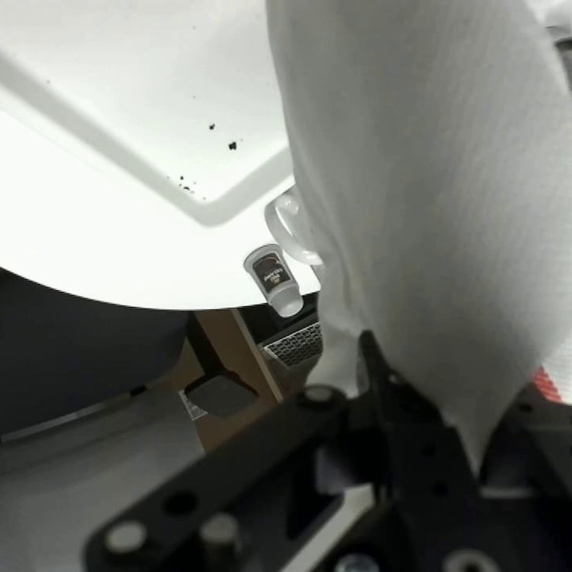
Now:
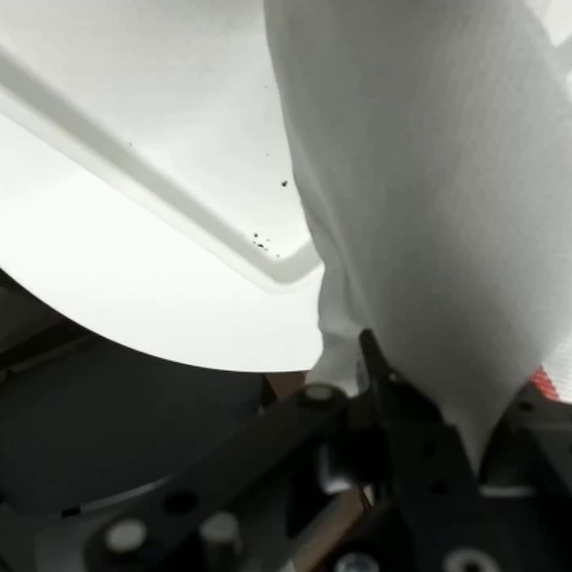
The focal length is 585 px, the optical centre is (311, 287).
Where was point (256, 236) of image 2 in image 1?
[182, 179]
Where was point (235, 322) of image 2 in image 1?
[161, 263]
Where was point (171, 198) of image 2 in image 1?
[92, 139]
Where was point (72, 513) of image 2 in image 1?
out of view
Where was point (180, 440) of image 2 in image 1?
[105, 373]
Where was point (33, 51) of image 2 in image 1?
out of view
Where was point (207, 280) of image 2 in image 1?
[132, 221]
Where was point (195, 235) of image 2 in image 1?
[119, 178]
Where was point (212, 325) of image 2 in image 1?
[137, 265]
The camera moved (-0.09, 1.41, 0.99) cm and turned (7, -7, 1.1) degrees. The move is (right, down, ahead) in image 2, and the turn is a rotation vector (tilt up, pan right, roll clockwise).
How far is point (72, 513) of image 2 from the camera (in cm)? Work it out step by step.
Match in image 1: out of view, so can't triangulate
Depth ≈ 110.3 cm
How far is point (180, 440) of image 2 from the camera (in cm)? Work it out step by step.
Match in image 1: (105, 373)
Lens distortion: small
With the camera's turn undone = (105, 373) rotated by (-7, 7, -1.1) degrees = (181, 447)
Disparity in y = 447 - 440 = 7 px, too small to triangulate
Depth ≈ 106.3 cm
